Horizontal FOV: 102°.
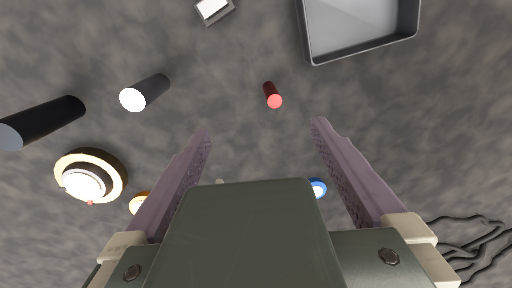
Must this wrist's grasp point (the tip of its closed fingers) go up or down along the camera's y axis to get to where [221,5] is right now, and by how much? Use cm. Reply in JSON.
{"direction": "up", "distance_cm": 19.5}

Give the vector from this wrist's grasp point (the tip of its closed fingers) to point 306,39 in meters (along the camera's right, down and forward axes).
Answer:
(0.081, -0.164, 0.178)

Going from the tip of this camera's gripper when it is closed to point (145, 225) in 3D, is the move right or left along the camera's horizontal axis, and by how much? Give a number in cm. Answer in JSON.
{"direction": "left", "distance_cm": 4.7}

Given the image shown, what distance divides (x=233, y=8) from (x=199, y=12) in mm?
55

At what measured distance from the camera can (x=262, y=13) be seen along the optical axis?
36.6 centimetres

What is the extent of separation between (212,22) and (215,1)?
3.8 cm

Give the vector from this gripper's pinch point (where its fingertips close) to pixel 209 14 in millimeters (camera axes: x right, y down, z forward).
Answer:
(-73, -185, 145)

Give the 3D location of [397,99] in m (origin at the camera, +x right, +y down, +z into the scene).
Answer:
(0.308, -0.097, 0.455)

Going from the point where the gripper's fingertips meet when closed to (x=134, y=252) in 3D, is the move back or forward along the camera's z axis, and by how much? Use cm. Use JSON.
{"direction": "back", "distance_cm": 10.6}

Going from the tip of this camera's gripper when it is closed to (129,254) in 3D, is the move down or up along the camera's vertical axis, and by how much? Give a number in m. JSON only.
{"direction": "down", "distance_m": 0.042}

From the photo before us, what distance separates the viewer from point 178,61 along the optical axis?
0.396m

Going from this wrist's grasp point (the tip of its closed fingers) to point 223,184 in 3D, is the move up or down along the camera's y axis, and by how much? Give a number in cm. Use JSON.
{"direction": "down", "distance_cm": 1.9}

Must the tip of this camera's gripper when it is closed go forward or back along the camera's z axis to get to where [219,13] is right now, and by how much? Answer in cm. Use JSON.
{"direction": "forward", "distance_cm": 16.7}

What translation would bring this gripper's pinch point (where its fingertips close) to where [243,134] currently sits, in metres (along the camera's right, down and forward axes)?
(-0.031, -0.012, 0.308)

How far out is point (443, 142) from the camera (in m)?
0.515

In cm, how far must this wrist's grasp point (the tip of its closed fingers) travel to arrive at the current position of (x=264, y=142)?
32.1

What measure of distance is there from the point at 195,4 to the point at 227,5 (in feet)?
0.178

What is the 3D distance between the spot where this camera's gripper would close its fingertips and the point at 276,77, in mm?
283

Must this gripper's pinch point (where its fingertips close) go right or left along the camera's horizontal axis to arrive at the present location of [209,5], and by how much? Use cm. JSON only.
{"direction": "left", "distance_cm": 7.2}

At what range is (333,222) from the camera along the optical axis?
63.2cm
